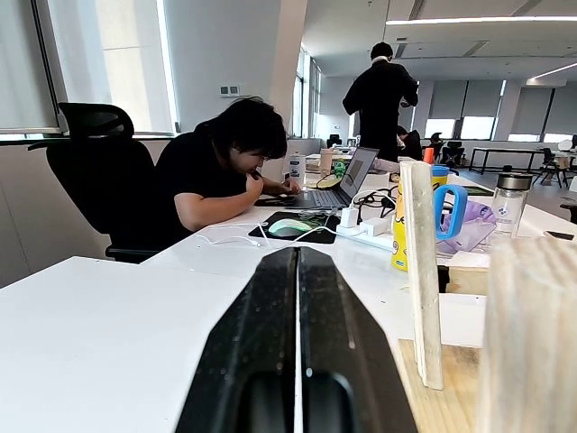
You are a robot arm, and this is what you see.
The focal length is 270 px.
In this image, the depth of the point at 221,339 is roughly 2in.
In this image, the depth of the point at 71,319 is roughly 15in.
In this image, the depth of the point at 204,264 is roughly 22in.
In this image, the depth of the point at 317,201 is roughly 43in.
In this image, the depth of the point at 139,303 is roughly 17in.
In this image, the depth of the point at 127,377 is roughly 12in.
